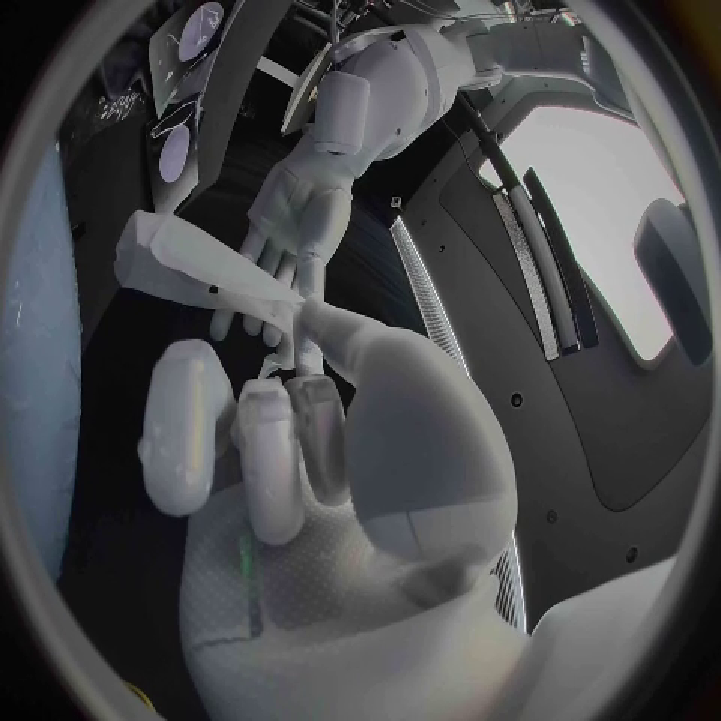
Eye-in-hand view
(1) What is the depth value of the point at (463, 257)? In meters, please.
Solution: 1.57
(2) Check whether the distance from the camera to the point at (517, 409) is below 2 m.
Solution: yes
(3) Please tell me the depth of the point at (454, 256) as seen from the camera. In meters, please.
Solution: 1.65
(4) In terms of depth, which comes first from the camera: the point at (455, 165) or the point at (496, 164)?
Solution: point at (496, 164)
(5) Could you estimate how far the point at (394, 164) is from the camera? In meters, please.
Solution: 2.02
